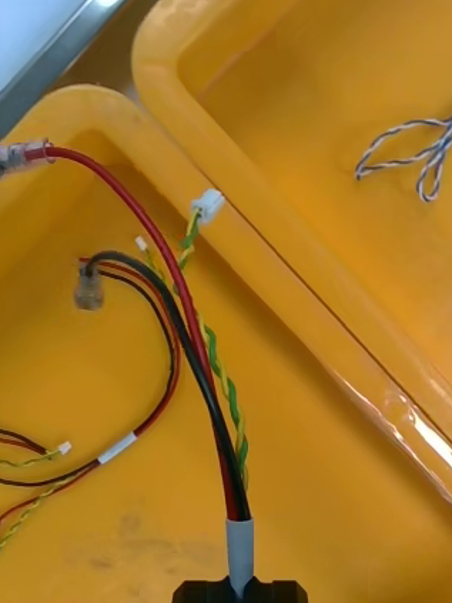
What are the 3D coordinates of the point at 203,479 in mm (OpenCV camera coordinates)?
(-12, 92, 288)

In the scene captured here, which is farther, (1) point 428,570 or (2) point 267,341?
(1) point 428,570

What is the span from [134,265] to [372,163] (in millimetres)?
122

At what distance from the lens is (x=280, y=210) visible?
8.09 inches

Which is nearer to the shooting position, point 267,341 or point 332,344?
point 332,344

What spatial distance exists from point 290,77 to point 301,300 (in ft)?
0.369

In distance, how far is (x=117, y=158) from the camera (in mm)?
211

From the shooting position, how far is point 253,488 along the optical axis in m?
0.290

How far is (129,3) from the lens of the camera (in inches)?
9.04

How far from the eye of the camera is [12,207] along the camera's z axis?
0.205 m

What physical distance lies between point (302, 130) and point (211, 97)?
4.4cm

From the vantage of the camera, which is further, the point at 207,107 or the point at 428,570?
the point at 428,570

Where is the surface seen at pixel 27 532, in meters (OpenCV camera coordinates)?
(-0.103, 0.121, 0.290)

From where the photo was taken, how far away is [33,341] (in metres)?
0.275

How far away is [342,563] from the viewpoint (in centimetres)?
29.9

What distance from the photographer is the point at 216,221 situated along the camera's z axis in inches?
8.05

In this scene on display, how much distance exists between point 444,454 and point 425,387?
3.0 cm
